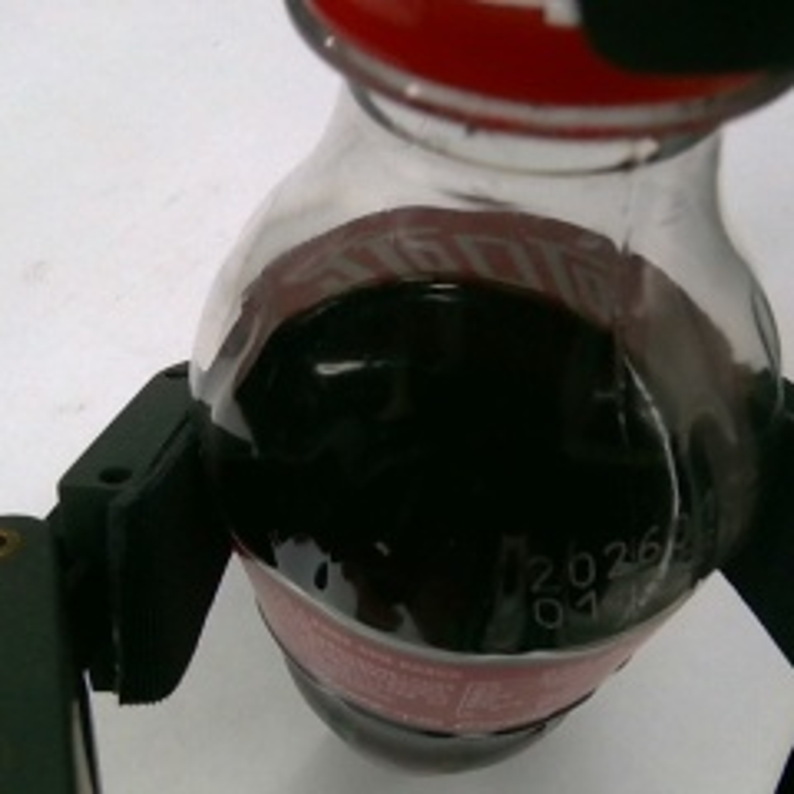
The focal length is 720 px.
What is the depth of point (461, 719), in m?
0.09
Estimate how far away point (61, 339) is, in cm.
24.3
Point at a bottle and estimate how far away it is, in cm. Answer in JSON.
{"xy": [484, 362], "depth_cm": 6.4}
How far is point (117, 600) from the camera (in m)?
0.07
